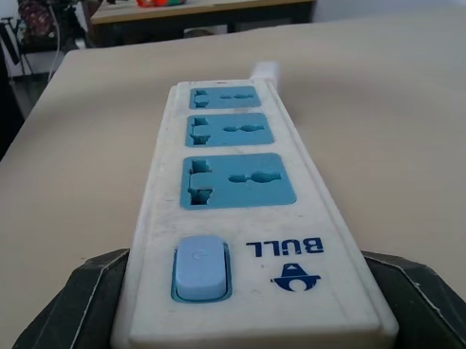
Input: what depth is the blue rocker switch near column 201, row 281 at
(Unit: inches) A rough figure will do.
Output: Depth: 3 inches.
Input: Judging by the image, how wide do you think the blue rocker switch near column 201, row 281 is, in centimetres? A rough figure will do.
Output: Maybe 1 centimetre.
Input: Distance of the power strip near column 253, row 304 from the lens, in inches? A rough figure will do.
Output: It's roughly 3 inches from the lens.
